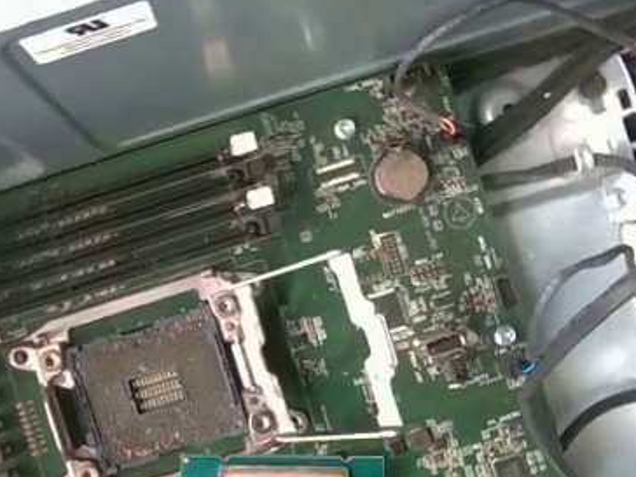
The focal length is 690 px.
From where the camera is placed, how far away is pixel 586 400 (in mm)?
290

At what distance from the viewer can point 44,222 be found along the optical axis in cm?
26.2

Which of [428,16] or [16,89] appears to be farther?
[428,16]

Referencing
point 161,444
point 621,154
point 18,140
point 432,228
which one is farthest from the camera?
point 621,154

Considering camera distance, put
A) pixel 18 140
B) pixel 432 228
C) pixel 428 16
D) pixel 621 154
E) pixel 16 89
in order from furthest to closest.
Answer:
pixel 621 154, pixel 432 228, pixel 428 16, pixel 18 140, pixel 16 89

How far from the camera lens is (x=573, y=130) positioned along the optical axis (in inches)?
11.98

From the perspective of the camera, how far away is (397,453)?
0.269 meters

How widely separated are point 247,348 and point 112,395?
0.183ft

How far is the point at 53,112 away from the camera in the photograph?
200 millimetres

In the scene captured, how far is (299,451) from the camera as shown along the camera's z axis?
26.5cm

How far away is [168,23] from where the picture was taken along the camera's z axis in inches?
6.66

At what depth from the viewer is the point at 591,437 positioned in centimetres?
29.0

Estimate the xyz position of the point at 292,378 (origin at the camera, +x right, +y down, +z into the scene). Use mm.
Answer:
(-10, 55, 267)

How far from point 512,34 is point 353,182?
0.280 ft

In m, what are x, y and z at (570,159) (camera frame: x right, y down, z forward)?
(0.102, -0.031, 0.298)

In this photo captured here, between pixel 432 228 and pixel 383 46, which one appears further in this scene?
pixel 432 228

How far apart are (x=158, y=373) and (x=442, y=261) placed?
0.390 ft

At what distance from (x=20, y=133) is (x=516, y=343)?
197 mm

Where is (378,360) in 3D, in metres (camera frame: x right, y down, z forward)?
(0.023, 0.048, 0.272)

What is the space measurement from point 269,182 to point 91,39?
117mm

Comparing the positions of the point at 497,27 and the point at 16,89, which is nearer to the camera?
the point at 16,89

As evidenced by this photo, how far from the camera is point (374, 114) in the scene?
278 mm

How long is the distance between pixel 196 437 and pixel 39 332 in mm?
74
